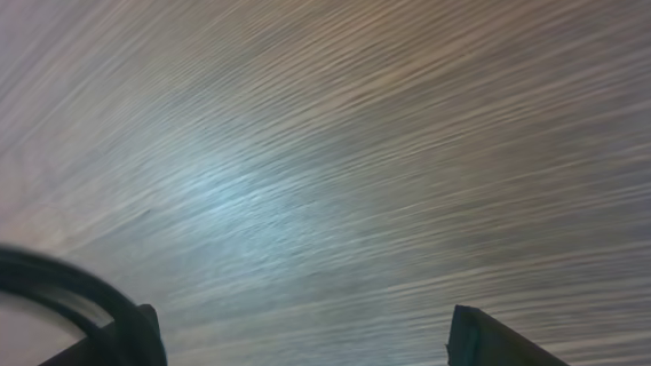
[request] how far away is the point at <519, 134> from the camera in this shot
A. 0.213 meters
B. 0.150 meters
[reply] B. 0.150 meters
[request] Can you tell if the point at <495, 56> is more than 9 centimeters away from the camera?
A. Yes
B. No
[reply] A. Yes
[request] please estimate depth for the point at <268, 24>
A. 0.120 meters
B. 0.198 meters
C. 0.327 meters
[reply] B. 0.198 meters
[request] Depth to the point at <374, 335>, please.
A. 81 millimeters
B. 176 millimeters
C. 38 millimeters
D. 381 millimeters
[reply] B. 176 millimeters
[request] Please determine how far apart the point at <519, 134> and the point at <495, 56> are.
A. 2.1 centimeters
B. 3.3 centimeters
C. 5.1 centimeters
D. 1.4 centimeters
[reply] B. 3.3 centimeters
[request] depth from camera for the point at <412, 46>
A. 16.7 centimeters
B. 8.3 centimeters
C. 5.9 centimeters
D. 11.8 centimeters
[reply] A. 16.7 centimeters
